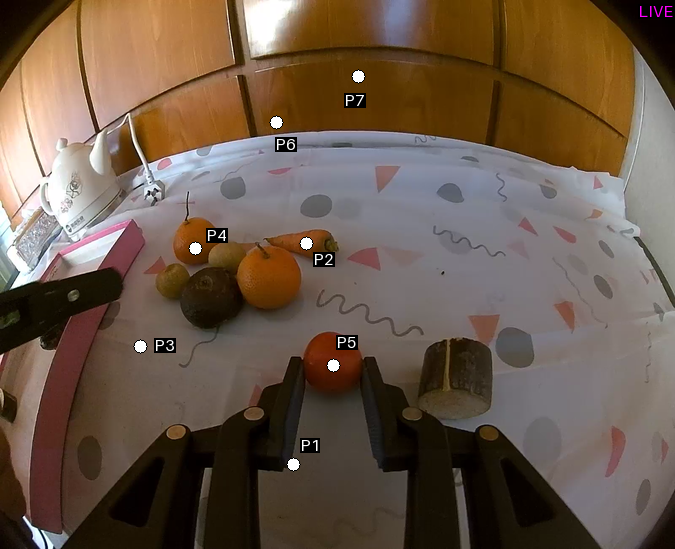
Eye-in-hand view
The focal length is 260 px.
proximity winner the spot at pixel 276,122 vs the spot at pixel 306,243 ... The spot at pixel 306,243
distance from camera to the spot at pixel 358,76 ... 27.0 centimeters
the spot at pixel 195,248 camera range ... 17.9 centimeters
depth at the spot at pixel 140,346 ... 14.0 centimeters
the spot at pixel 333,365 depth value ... 11.1 centimeters
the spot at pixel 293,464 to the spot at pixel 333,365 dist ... 5.1 centimeters
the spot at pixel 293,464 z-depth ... 9.9 centimeters
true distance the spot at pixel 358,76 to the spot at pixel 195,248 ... 32.0 centimeters
